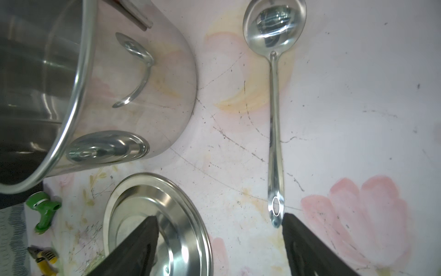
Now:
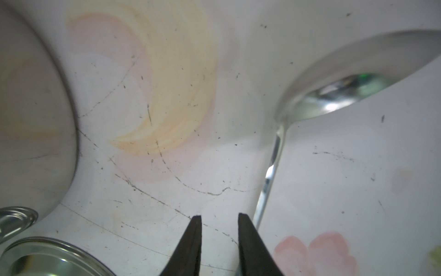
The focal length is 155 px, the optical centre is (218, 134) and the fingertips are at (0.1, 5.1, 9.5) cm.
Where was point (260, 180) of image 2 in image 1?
[320, 132]
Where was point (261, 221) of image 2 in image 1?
[319, 165]
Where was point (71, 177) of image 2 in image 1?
[182, 129]
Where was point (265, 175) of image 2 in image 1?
[324, 128]
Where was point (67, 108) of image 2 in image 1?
[194, 82]
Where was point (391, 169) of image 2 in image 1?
[431, 123]
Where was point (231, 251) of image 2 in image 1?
[294, 189]
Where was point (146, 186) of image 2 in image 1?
[233, 135]
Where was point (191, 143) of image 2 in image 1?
[271, 105]
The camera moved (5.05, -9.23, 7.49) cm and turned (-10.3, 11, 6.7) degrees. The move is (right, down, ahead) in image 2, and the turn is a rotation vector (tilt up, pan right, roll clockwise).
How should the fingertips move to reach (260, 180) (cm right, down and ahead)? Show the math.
In image 1: (320, 132)
Lens distortion: small
Without the rotation = (320, 132) rotated by (10.3, -11, -6.7) degrees = (281, 96)
Shift in y = 96 - 180 = -84 px
Pixels from centre = 96 - 134 = -38 px
Depth = (focal length × move down - pixels from centre × move ahead) / shift = (155 × (-9.23) - (-38) × 7.49) / (-84) = (-1430.65 - (-284.62)) / (-84) = -1146.03 / (-84) = 13.6 cm
Right of the camera ≈ 3.7 cm
Down from the camera ≈ 3.7 cm
Offset = (right, down, depth) - fingertips = (3.7, 3.7, 13.6) - (0.1, 5.1, 9.5) = (3.6, -1.4, 4.1) cm
Between the fingers? no
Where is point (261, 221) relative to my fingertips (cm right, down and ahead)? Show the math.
In image 1: (319, 165)
Lens distortion: small
Without the rotation = (319, 165) rotated by (10.3, -11, -6.7) degrees = (281, 126)
Shift in y = 126 - 221 = -95 px
Pixels from centre = 126 - 134 = -8 px
Depth = (focal length × move down - pixels from centre × move ahead) / shift = (155 × (-9.23) - (-8) × 7.49) / (-95) = (-1430.65 - (-59.92)) / (-95) = -1370.73 / (-95) = 14.4 cm
Right of the camera ≈ 4.1 cm
Down from the camera ≈ 7.5 cm
Offset = (right, down, depth) - fingertips = (4.1, 7.5, 14.4) - (0.1, 5.1, 9.5) = (4.0, 2.4, 4.9) cm
Between the fingers? no
